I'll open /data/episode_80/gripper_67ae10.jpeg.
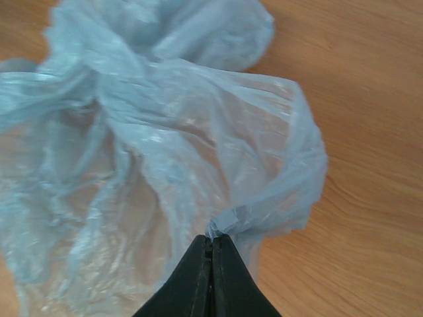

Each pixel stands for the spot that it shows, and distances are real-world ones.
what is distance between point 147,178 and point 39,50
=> The 3D distance between point 147,178 and point 39,50 comes to 0.19 m.
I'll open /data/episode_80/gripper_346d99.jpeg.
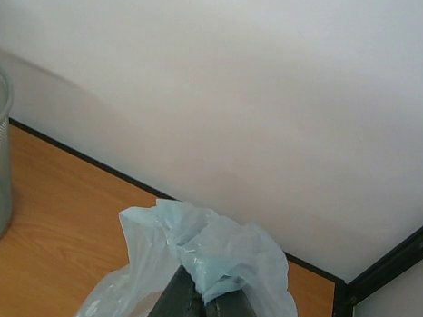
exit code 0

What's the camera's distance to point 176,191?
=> Along the camera's viewing axis, point 176,191 is 0.75 m out.
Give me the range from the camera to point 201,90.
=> Measured from the camera, point 201,90 is 0.58 m away.
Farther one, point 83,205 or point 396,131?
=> Looking at point 83,205 and point 396,131, the one further back is point 83,205.
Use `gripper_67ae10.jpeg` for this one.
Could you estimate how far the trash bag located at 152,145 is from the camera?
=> The distance between the camera and the trash bag located at 152,145 comes out to 0.23 m.
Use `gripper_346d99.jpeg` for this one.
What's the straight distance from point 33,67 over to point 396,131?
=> The estimated distance from point 396,131 to point 33,67 is 0.64 m.
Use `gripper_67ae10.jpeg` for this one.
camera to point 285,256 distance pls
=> Point 285,256 appears at a camera distance of 0.23 m.
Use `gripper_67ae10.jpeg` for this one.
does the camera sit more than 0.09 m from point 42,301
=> yes
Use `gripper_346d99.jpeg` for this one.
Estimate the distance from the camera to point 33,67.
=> Relative to the camera, point 33,67 sits at a depth of 0.67 m.
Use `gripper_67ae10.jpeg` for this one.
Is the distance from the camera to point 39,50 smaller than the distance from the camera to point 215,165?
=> no
